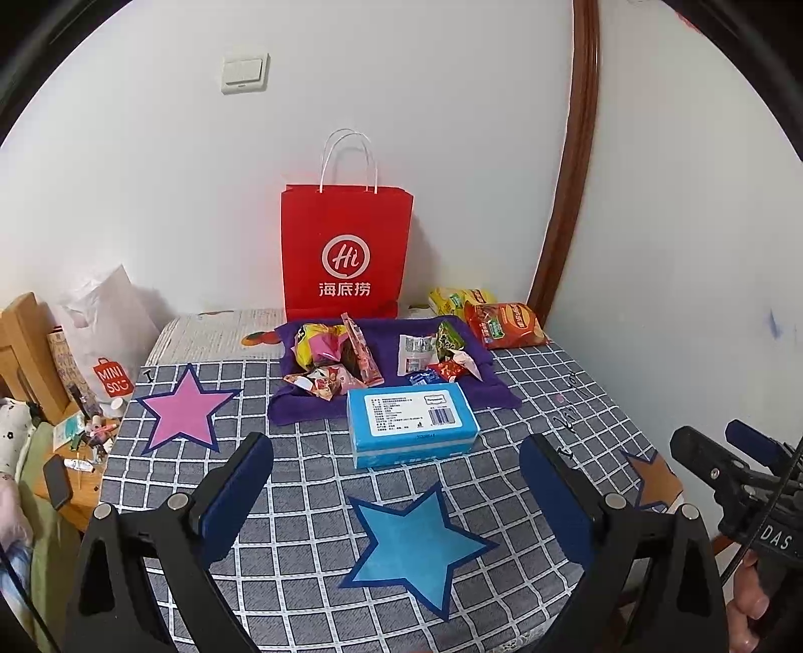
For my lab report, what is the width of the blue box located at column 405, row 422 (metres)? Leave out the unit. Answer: 0.099
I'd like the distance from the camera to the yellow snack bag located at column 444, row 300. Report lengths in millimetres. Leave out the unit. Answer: 675
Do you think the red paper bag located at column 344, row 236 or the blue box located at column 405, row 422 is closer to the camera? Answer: blue box
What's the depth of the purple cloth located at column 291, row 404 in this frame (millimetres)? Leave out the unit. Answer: 397
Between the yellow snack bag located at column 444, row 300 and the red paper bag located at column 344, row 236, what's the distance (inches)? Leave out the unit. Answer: 10.9
